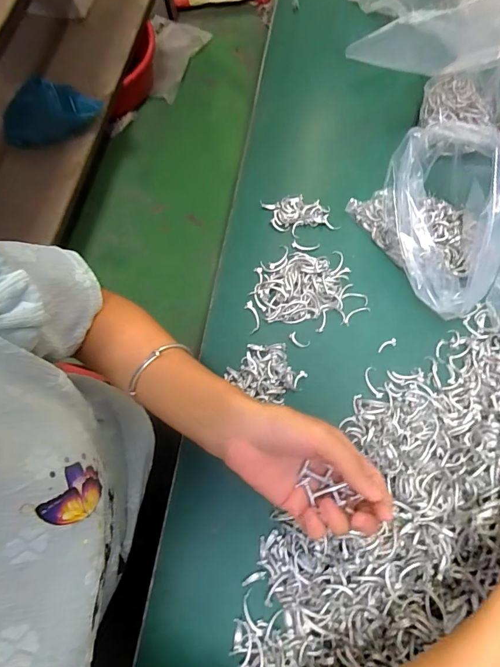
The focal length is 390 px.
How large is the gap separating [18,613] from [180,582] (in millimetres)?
166

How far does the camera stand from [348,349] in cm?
41.2

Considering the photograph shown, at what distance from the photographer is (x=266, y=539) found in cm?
36.5

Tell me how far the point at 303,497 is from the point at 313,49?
0.590 meters

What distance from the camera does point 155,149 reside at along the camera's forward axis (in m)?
1.282

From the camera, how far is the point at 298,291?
41.7cm

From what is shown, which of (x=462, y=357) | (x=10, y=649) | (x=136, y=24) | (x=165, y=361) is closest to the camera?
(x=10, y=649)

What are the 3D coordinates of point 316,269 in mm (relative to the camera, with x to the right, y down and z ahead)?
(72, -71, 424)

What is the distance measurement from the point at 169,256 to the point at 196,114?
0.502 meters

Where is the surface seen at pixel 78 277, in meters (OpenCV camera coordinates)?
(-0.150, -0.049, 0.340)

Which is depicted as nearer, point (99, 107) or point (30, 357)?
point (30, 357)

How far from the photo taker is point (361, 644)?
32.9cm

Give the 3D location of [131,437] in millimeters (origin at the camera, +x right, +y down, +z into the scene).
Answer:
(-134, 116, 454)

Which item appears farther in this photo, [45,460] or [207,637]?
[207,637]

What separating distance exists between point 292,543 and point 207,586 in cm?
8.4

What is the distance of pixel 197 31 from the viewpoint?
1.403m

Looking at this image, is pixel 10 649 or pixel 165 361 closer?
pixel 10 649

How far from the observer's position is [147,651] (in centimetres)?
35.3

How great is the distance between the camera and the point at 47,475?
0.806 feet

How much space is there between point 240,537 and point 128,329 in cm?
21.4

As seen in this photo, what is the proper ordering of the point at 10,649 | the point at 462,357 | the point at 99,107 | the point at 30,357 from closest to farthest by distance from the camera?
the point at 10,649, the point at 30,357, the point at 462,357, the point at 99,107

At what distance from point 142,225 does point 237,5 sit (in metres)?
0.941

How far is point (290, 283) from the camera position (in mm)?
415
